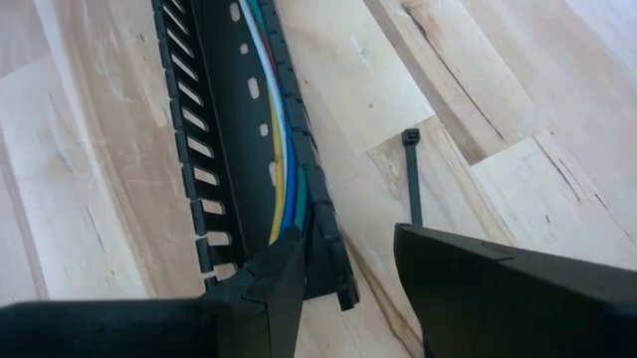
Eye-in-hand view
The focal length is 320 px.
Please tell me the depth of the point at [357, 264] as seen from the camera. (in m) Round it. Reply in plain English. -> In camera coordinates, the point at [357, 264] has a depth of 0.15 m.
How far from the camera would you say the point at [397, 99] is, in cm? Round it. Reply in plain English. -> The distance from the camera to the point at [397, 99] is 17 cm.
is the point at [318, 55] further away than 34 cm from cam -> No
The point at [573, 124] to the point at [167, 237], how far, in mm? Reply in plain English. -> Straight-line distance, the point at [573, 124] to the point at [167, 237]: 210 mm.
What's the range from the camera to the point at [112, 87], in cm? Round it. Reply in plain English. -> Seen from the camera, the point at [112, 87] lies at a depth of 19 cm.
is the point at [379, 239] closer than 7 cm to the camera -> No
